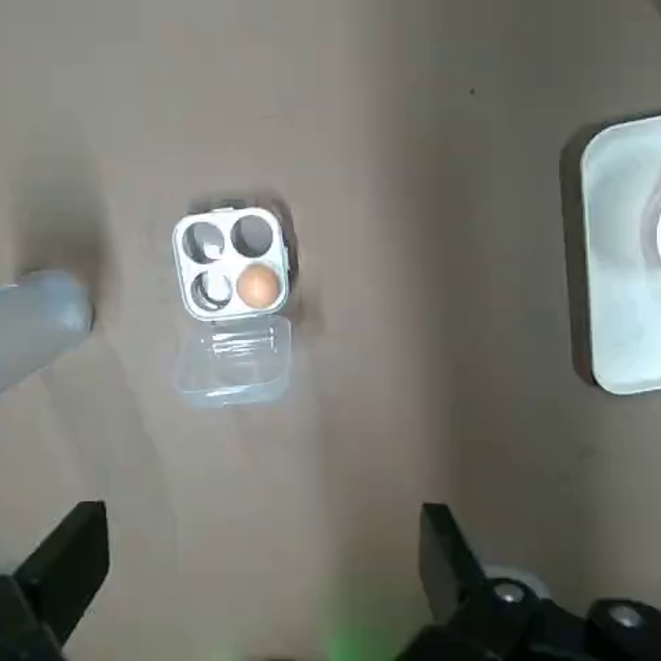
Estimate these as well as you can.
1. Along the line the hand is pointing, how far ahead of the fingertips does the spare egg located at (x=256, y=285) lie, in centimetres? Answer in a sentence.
The remaining forward travel before the fingers are even with the spare egg located at (x=256, y=285) is 34.2 cm.
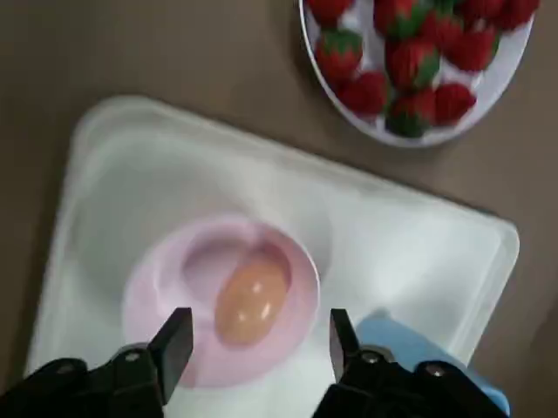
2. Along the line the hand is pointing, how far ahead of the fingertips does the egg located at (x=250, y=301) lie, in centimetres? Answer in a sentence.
The remaining forward travel before the fingers are even with the egg located at (x=250, y=301) is 5.3 cm.
